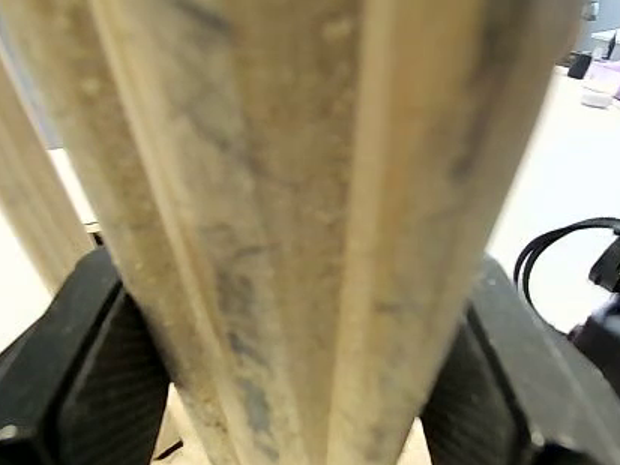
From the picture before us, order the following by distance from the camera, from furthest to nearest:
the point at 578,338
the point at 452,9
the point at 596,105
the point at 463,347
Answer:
1. the point at 596,105
2. the point at 578,338
3. the point at 463,347
4. the point at 452,9

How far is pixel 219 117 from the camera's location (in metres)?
0.042

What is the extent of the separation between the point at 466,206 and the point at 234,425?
54 millimetres

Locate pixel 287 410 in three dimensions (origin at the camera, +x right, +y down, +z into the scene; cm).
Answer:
(-0.3, 2.6, 6.8)

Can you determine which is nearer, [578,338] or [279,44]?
[279,44]

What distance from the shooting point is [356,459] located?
7.3 cm

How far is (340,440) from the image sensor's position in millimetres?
70

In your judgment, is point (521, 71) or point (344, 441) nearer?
point (521, 71)

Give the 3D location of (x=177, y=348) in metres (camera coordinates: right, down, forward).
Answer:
(-0.020, 0.017, 0.068)

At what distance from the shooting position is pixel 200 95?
41 mm

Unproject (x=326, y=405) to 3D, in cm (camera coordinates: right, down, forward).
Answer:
(0.2, 2.5, 6.6)

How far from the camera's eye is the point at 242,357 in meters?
0.063

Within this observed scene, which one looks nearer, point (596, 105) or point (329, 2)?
point (329, 2)

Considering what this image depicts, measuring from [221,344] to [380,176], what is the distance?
0.111 ft

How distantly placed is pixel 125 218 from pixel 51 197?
0.106 meters

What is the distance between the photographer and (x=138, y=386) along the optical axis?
67 mm

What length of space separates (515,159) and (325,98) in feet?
0.064

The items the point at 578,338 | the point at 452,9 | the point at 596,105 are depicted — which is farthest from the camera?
the point at 596,105

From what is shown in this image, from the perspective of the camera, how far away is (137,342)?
6.6cm

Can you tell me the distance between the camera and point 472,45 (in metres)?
0.037

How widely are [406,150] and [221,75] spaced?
18 mm

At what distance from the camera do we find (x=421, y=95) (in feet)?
0.128
